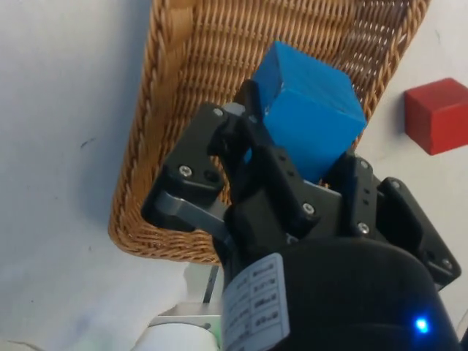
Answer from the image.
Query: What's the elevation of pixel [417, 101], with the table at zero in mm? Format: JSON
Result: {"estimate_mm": 21}
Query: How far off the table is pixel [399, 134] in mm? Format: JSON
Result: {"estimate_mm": 0}
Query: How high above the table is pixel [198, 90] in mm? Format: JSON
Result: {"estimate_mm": 16}
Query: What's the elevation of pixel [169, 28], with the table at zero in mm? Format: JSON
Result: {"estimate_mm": 58}
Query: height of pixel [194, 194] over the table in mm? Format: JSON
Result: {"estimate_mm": 256}
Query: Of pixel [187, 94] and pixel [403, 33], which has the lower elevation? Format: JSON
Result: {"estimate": "pixel [187, 94]"}
